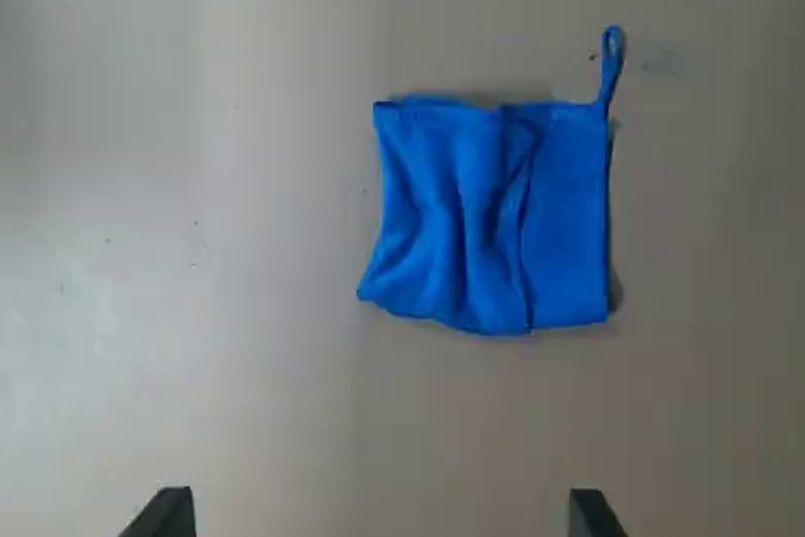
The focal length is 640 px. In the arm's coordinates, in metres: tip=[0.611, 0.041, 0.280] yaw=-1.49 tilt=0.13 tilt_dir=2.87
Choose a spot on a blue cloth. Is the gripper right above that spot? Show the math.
Blue cloth: at (493, 238)
Spot straight below the gripper: (426, 264)
Error right in the image ≈ 0.042 m
Error up in the image ≈ 0.016 m
Image right, in the arm's axes = (cos(yaw), sin(yaw)) = (cos(-1.49), sin(-1.49)) = (0.081, -0.997)
Image up, in the arm's axes = (-sin(yaw), cos(yaw)) = (0.997, 0.081)
Move = error right × image right + error up × image up = 0.042 × (0.081, -0.997) + 0.016 × (0.997, 0.081) = (0.019, -0.041) m
Goal = tip + move = (0.611, 0.041) + (0.019, -0.041) = (0.630, 0.000) m
Length of the move = √(0.019² + (-0.041)²) = 0.045 m
Lined up (within 0.02 m)? 0.045 ≥ 0.02, so no
